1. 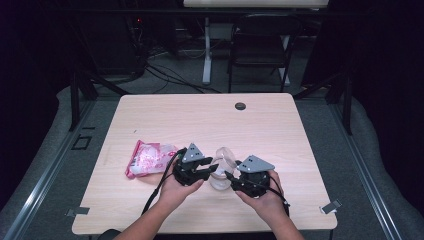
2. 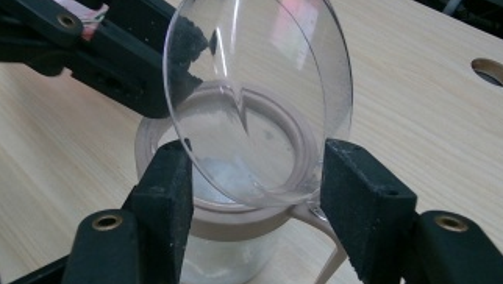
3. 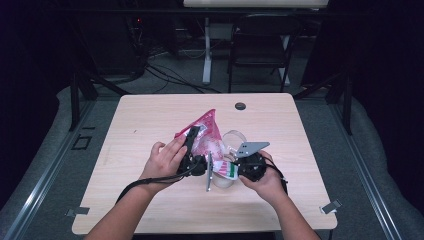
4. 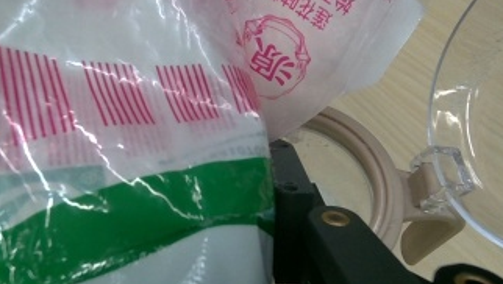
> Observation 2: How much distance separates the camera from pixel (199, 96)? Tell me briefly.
Around 4.3 inches.
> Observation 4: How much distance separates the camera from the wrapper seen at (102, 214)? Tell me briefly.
Looks like 2.2 inches.
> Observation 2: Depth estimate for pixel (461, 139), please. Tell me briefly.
Close to 12.3 inches.
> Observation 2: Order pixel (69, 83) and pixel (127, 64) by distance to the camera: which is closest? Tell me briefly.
Closer: pixel (127, 64)
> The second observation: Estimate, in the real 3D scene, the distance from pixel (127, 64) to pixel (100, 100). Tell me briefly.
approx 7.1 inches
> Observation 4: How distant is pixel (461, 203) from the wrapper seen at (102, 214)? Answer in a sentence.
The distance is about 4.1 inches.
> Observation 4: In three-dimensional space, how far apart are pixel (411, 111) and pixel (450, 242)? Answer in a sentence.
The distance is about 4.0 inches.
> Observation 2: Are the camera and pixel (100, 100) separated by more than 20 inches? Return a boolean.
False
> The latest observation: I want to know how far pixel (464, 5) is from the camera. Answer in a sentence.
It's 13.9 inches away.
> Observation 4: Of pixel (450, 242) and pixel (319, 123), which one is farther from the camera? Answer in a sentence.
Pixel (450, 242) is more distant.
